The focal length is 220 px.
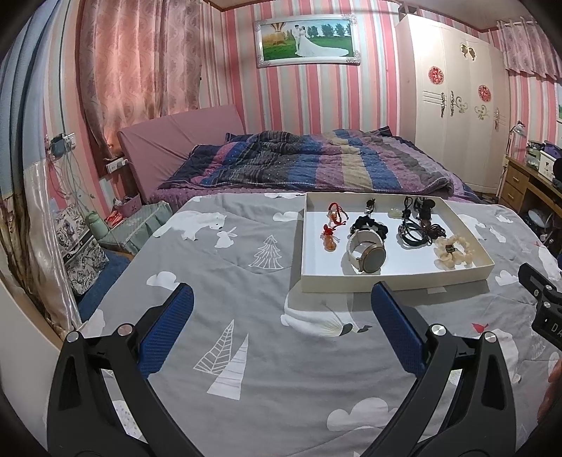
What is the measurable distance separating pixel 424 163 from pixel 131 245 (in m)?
2.015

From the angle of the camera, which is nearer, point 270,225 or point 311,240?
point 311,240

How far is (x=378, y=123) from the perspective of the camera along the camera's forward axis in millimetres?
2470

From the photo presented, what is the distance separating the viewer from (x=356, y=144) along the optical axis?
1870 mm

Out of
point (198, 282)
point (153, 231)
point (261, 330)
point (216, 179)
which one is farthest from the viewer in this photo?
point (216, 179)

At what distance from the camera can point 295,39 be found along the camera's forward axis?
2045mm

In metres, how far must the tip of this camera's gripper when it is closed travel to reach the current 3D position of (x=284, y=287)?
0.164

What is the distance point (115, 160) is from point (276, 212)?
131.6 centimetres

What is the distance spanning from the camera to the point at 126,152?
1125 mm

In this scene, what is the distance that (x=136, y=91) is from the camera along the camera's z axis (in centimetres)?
110.9

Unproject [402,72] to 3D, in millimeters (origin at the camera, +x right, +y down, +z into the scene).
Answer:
(1505, -1876, 1870)

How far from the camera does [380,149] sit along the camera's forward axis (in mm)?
1698

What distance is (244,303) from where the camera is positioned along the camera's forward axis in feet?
0.873

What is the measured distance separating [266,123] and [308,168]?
1.841 metres

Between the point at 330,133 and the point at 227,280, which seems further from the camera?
the point at 330,133

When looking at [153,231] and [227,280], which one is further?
[153,231]

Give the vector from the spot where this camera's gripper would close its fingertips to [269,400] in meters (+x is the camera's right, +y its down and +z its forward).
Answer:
(-0.010, 0.135, 0.027)

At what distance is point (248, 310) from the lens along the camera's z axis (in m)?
0.256

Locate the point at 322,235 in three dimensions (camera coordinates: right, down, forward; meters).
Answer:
(0.074, 0.020, 0.378)

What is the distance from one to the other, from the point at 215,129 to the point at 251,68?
113.5 centimetres

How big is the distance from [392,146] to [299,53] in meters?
1.689

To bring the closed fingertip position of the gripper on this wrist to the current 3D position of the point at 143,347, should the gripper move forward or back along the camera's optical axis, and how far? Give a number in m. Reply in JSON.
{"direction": "back", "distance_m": 0.074}

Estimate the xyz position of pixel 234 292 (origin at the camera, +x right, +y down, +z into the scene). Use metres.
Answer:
(-0.063, 0.093, 0.282)

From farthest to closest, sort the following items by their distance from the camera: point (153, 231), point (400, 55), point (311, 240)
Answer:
1. point (400, 55)
2. point (153, 231)
3. point (311, 240)

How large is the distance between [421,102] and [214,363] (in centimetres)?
263.1

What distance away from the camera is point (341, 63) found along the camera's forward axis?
6.987 ft

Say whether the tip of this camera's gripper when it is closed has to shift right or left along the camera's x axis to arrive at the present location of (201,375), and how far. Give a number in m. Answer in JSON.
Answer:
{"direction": "left", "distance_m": 0.085}
